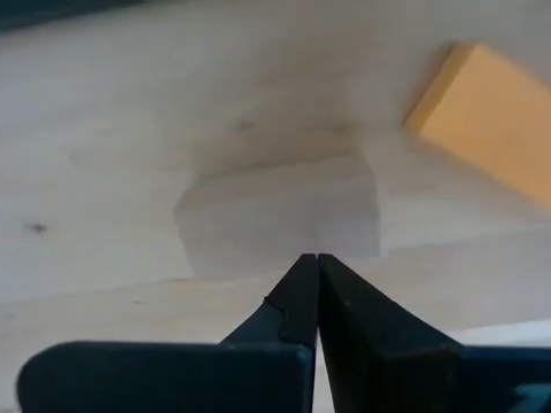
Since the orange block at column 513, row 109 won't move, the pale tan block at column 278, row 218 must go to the right in the image to meet it.
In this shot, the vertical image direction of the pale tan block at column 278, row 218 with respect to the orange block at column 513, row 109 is down.
